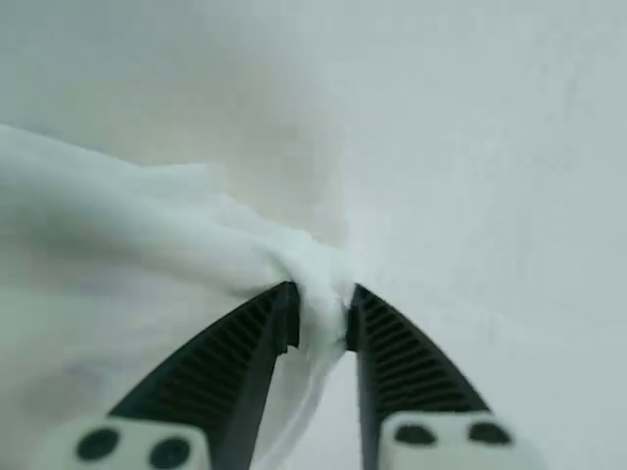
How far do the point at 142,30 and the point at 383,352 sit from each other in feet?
0.33

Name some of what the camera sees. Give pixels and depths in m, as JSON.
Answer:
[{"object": "white shirt", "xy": [148, 225], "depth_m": 0.127}]

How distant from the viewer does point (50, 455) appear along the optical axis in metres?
0.07

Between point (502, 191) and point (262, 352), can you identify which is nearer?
point (262, 352)

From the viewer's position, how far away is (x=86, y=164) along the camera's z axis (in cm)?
12.5

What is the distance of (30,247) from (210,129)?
63 millimetres

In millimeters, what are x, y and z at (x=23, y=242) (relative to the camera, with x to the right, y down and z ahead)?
(-87, 2, 128)

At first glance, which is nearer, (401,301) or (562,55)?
(562,55)

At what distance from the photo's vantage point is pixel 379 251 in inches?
5.54

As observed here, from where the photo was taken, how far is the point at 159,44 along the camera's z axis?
0.384ft

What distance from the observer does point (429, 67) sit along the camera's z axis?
0.382ft

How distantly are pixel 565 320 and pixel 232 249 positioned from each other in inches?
4.46

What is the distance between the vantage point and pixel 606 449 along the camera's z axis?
0.577ft

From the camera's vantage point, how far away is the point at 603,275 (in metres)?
0.14

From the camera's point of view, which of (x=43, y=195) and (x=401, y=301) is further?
(x=401, y=301)

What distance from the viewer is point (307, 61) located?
117 mm

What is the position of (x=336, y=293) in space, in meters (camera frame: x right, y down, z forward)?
(0.004, 0.018, 0.135)

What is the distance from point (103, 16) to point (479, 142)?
0.11 metres
